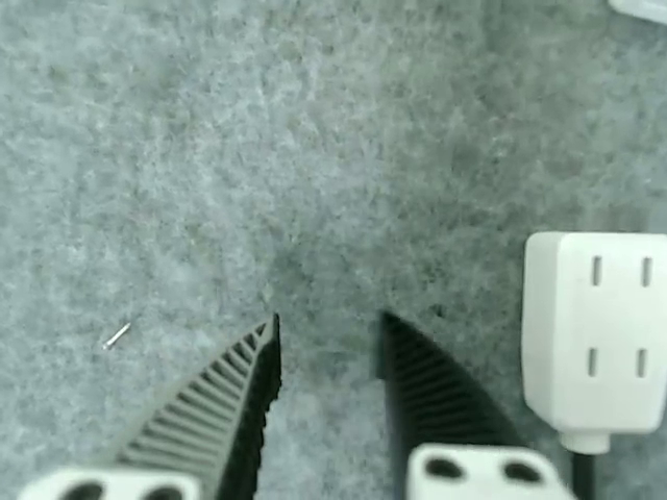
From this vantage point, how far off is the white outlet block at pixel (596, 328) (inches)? The camera is 4.4 inches from the white outlet block at pixel (596, 328).
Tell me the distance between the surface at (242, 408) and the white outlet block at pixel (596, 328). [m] It comes to 0.084 meters.
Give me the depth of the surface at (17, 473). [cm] Roughly 13.3 centimeters from the viewpoint.
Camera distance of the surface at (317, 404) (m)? 0.133 meters from the camera.
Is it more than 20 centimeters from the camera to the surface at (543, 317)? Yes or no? No
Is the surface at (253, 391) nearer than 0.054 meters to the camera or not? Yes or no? No
